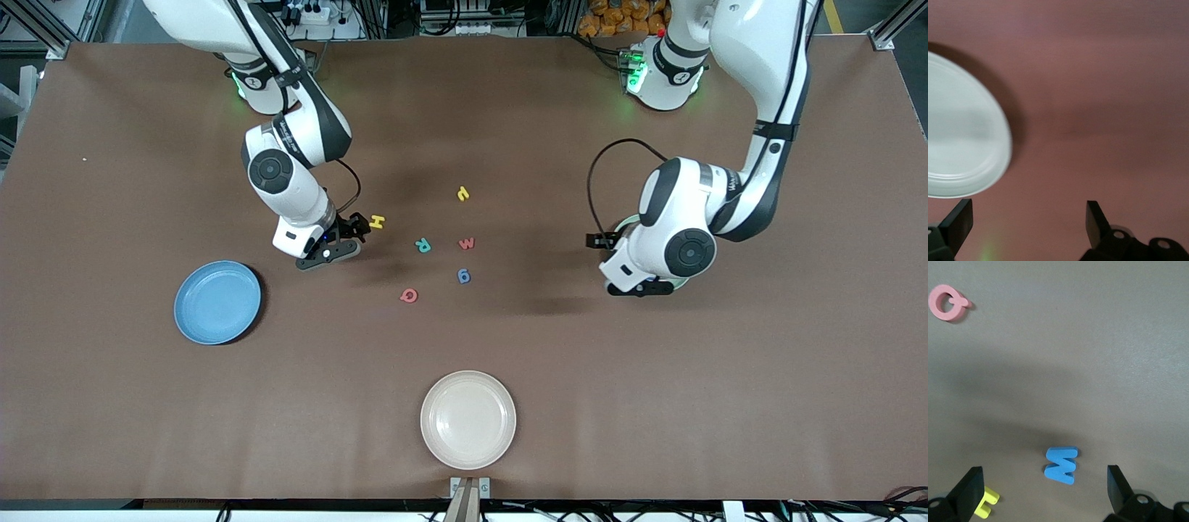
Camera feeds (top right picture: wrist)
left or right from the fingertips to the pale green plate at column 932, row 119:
left
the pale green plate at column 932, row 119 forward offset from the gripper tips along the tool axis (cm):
8.7
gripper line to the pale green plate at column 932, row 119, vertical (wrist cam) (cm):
7.1 up
